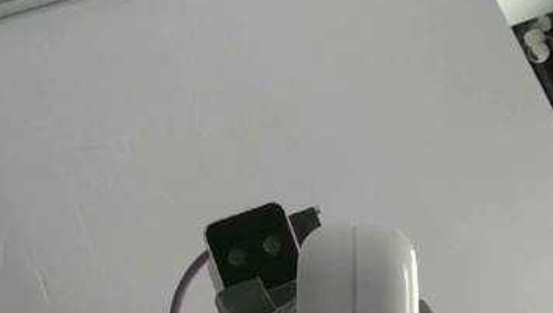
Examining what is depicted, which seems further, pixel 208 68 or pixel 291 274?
pixel 208 68

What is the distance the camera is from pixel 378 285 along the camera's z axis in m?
0.090

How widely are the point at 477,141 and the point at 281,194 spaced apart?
0.984 feet

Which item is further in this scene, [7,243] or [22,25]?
[22,25]

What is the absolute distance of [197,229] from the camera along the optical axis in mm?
895

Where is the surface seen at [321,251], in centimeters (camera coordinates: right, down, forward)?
(0.6, 1.3, 9.4)

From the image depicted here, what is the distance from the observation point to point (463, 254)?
3.000 ft

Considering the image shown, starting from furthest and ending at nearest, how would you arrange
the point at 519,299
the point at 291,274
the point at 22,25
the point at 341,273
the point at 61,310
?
the point at 22,25
the point at 519,299
the point at 61,310
the point at 291,274
the point at 341,273

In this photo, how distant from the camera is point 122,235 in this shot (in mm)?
884

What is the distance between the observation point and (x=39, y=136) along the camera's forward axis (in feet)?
3.000

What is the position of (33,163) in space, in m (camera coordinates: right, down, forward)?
(-0.302, 0.012, 0.902)

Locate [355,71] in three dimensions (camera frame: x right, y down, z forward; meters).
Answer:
(0.116, -0.122, 0.984)

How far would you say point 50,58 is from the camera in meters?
0.949

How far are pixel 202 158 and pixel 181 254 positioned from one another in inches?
5.17

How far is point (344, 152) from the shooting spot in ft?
3.103

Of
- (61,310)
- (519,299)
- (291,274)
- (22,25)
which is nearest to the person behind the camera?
(291,274)

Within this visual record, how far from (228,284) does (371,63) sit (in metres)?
0.711

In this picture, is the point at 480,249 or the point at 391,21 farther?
the point at 391,21

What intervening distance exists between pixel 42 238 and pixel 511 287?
62.3 centimetres

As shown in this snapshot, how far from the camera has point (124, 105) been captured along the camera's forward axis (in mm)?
938

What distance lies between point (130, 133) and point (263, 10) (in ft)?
0.849

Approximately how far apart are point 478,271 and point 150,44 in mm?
550

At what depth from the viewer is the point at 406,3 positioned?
3.356 feet
